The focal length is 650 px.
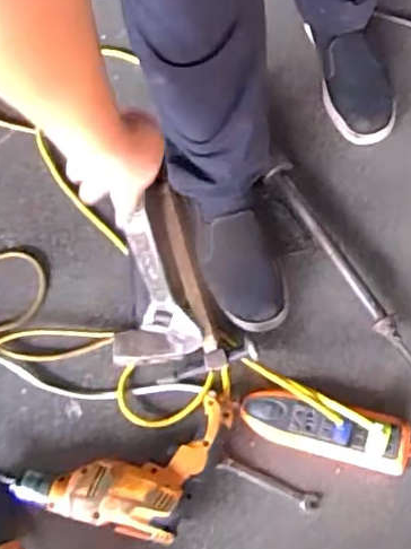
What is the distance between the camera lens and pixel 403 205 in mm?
993

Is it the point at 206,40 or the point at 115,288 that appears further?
the point at 115,288

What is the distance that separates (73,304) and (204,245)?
8.45 inches

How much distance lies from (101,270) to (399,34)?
63.5 cm

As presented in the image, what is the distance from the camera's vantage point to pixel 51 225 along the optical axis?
1.02 metres

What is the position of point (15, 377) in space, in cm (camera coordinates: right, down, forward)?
(-27.5, 14.9, 96.6)

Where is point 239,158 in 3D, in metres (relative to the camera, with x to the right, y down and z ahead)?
(0.045, -0.148, 0.828)

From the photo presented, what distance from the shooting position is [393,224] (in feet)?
3.22

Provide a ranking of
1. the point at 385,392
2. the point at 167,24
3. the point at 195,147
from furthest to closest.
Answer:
1. the point at 385,392
2. the point at 195,147
3. the point at 167,24

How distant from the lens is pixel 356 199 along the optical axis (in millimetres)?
993

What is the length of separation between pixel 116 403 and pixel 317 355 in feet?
0.96

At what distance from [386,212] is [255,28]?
0.38m

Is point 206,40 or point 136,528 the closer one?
point 206,40

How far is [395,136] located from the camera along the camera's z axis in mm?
1030

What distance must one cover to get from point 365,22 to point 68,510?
0.79 metres

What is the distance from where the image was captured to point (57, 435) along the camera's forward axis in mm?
924

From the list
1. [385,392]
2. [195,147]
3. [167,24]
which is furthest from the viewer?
[385,392]

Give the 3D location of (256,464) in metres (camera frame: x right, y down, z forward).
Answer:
(0.071, 0.259, 0.894)

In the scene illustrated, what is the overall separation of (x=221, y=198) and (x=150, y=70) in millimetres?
231

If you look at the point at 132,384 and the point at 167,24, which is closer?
the point at 167,24

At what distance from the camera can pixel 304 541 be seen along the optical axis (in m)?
0.86

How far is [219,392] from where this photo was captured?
90.5 cm

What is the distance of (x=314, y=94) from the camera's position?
41.29 inches
